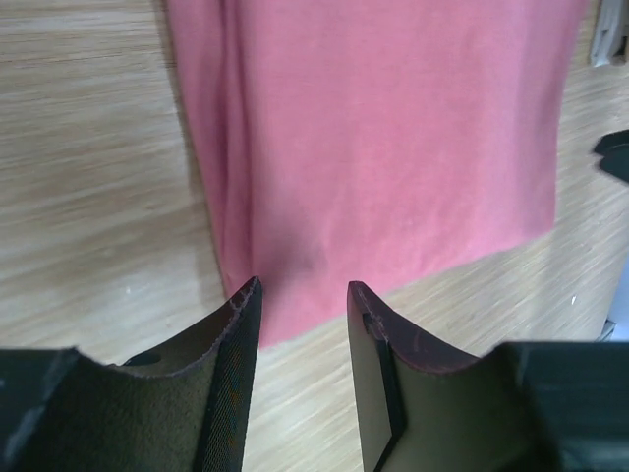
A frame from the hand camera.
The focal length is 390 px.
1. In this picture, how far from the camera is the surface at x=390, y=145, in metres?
I'd say 0.172 metres.
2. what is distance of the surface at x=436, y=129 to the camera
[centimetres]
Estimated at 18.7 centimetres.
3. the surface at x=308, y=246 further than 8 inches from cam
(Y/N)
N
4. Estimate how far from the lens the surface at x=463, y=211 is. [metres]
0.215 metres or so.
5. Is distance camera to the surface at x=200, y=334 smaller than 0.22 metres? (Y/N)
Y
